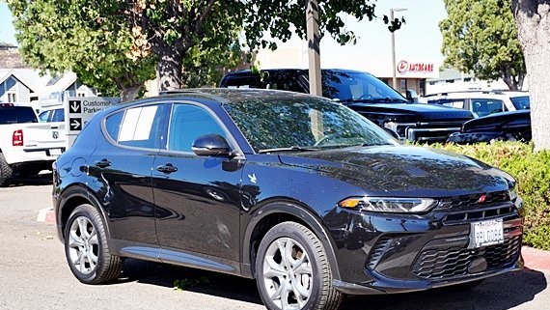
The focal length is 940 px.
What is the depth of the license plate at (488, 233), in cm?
608.6
